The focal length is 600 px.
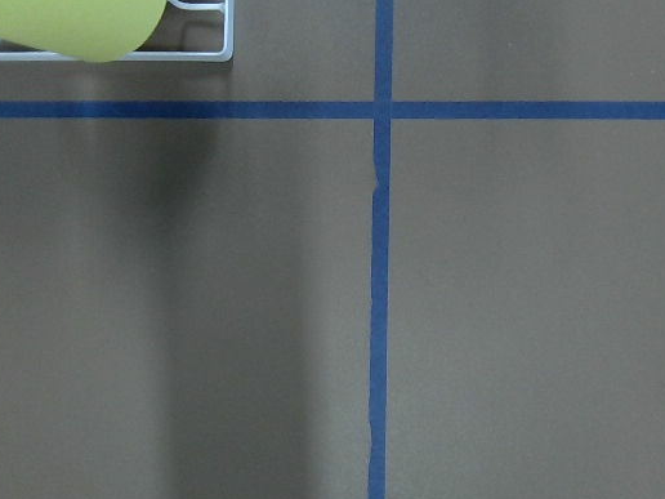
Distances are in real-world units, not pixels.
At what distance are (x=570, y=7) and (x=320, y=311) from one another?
0.730 ft

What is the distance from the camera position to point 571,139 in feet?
1.08

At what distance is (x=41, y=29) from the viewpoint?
219mm

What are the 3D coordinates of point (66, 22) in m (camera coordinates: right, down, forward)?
(-0.100, -0.085, 0.223)

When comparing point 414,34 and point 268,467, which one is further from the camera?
point 268,467

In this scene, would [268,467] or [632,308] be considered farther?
[268,467]

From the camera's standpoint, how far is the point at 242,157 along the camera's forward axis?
1.133 feet

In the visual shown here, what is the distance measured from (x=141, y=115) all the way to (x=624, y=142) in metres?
0.28

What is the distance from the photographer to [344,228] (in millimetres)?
344

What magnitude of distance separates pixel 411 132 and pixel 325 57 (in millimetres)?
65

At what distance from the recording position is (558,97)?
32.7 centimetres

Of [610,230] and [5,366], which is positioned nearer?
[610,230]

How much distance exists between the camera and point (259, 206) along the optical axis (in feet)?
1.14

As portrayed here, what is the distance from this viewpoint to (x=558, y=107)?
32.8 cm

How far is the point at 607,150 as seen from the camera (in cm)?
32.8

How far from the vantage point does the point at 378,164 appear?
339mm

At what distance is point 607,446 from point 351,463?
14.8 cm

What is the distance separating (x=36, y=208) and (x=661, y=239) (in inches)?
14.26

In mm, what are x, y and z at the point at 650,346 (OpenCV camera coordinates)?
(181, 55, 335)

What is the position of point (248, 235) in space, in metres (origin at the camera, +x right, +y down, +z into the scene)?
(-0.049, -0.008, 0.349)
